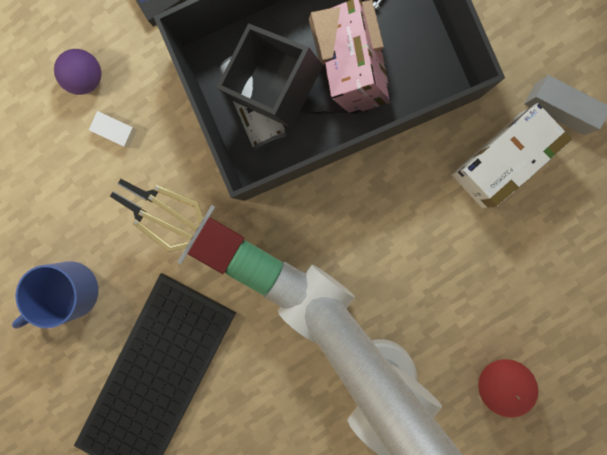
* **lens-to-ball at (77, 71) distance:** 31.0 in.
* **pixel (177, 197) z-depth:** 29.7 in.
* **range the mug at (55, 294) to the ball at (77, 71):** 13.4 in.
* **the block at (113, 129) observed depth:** 32.6 in.
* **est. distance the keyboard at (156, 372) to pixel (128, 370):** 1.7 in.
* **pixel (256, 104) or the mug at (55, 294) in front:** Pixel (256, 104).
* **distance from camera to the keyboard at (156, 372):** 33.0 in.
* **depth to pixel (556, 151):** 29.4 in.
